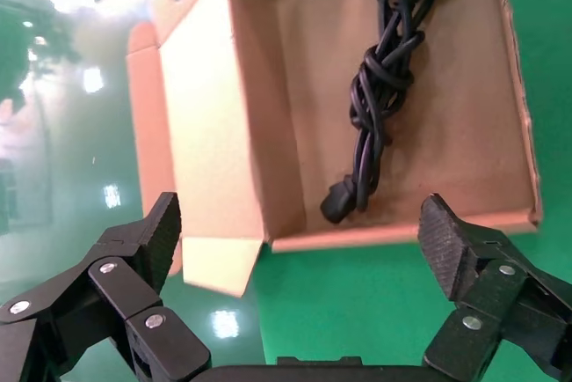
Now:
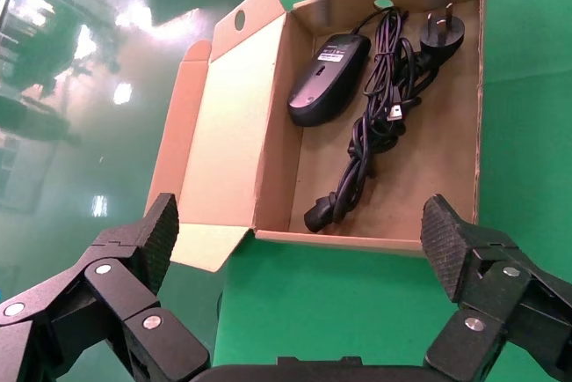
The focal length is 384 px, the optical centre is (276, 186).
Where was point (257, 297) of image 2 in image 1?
[294, 303]
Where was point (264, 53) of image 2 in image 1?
[216, 23]
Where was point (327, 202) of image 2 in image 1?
[343, 188]
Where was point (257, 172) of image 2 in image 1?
[251, 174]
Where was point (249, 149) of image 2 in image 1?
[235, 147]
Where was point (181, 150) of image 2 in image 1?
[162, 157]
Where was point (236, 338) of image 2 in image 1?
[284, 348]
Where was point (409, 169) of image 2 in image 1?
[431, 125]
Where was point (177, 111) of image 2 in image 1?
[144, 112]
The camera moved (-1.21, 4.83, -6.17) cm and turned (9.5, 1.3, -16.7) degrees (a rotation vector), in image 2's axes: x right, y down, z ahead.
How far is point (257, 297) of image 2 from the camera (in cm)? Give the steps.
Match in image 1: (294, 303)
Lens distortion: small
Without the rotation = (294, 303) rotated by (-9.5, -1.3, 16.7) degrees = (240, 375)
Disparity in y = 375 - 297 = 78 px
Pixels from centre = 375 - 186 = 189 px
Depth = (focal length * move down - pixels from centre * move ahead) / disparity = (384 * 4.83 - 189 * (-6.17)) / 78 = (1854.72 - (-1166.13)) / 78 = 3020.85 / 78 = 38.7 cm
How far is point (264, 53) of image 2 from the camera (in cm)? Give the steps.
Match in image 1: (216, 23)
Lens distortion: small
Without the rotation = (216, 23) rotated by (-9.5, -1.3, 16.7) degrees = (249, 82)
Disparity in y = 82 - 53 = 29 px
Pixels from centre = 82 - 186 = -104 px
Depth = (focal length * move down - pixels from centre * move ahead) / disparity = (384 * 4.83 - (-104) * (-6.17)) / 29 = (1854.72 - 641.68) / 29 = 1213.04 / 29 = 41.8 cm
